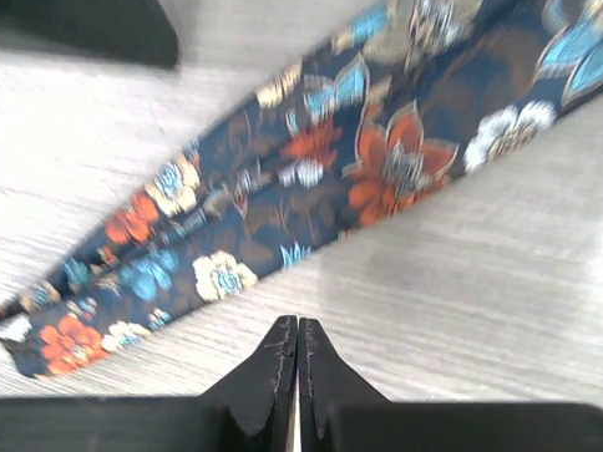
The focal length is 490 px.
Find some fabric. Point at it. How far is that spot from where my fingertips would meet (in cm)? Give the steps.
Where the fingertips would meet: pixel (296, 332), depth ≈ 14.9 cm
Fabric: pixel (460, 67), depth ≈ 13.4 cm
Forward = object depth − fingertip depth = 13.4 − 14.9 = -1.5 cm
Right of the fingertips ≈ 4.5 cm
Down from the fingertips ≈ -7.5 cm
Straight-line distance = √(forward² + right² + down²) = √((-1.5)² + 4.5² + (-7.5)²) = 8.9 cm
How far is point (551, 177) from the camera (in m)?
0.143
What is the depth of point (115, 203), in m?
0.207
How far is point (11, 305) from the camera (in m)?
0.230
